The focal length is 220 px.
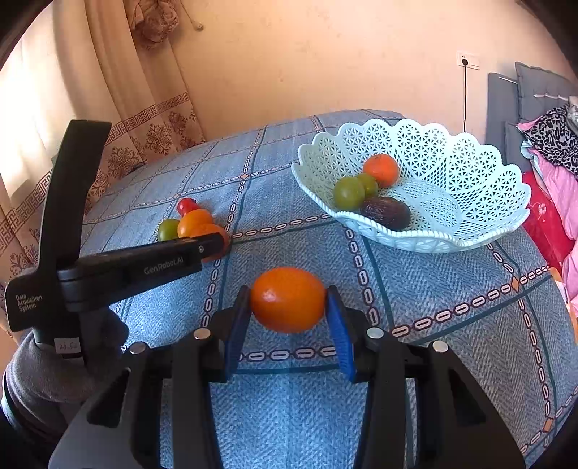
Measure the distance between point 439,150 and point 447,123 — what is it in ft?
3.765

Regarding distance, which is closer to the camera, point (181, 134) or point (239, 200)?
point (239, 200)

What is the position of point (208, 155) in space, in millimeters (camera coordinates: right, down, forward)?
(-172, -179, 447)

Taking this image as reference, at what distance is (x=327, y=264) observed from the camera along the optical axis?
17.6 cm

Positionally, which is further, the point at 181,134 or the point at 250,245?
the point at 181,134

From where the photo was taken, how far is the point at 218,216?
10.34 inches

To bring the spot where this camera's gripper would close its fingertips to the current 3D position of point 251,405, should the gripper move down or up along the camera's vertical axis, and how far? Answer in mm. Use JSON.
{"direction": "down", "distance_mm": 70}

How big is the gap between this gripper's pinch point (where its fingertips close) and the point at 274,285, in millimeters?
24

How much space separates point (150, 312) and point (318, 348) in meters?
0.164

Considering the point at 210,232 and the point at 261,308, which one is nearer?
the point at 261,308

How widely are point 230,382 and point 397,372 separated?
112 millimetres

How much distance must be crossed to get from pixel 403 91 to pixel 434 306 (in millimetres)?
1185

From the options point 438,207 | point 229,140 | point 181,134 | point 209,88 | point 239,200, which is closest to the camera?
point 438,207

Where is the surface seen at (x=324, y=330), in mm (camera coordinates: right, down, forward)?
(26, 62, 137)

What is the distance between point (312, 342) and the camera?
0.435ft

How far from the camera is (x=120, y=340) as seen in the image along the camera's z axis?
10.2cm

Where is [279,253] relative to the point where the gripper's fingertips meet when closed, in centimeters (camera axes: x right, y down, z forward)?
(-0.8, -2.1, 6.9)

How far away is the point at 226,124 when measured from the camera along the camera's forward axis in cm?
106.2

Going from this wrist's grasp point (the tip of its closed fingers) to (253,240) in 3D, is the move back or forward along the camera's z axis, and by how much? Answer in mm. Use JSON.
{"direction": "forward", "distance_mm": 92}

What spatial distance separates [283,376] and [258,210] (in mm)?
180

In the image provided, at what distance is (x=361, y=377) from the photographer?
6.2 cm

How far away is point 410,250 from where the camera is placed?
12.1cm

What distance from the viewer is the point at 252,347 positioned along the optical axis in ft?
0.456

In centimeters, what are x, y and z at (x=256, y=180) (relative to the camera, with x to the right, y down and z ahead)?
(-4.3, -8.1, 31.0)

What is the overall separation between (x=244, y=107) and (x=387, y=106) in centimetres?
74.6

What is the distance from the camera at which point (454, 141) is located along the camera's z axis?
0.188 meters

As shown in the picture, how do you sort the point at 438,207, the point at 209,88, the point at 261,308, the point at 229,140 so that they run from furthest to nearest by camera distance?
the point at 209,88 → the point at 229,140 → the point at 438,207 → the point at 261,308
